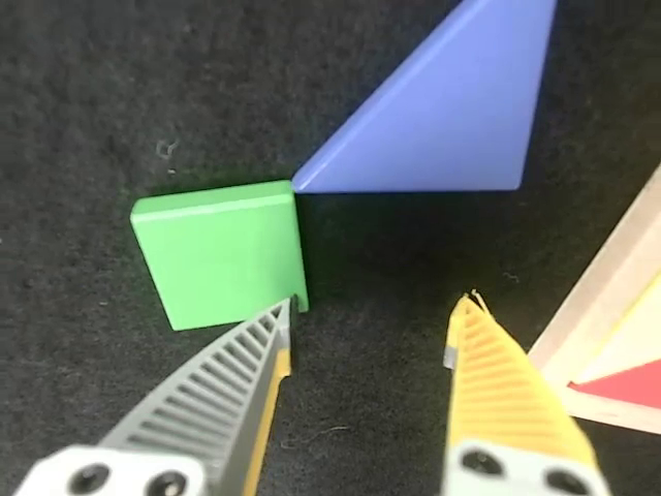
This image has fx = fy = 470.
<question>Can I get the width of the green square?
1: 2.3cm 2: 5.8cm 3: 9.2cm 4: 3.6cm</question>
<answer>4</answer>
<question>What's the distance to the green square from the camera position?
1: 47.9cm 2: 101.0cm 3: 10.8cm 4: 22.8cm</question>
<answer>3</answer>
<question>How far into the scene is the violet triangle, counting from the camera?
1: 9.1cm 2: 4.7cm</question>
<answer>1</answer>
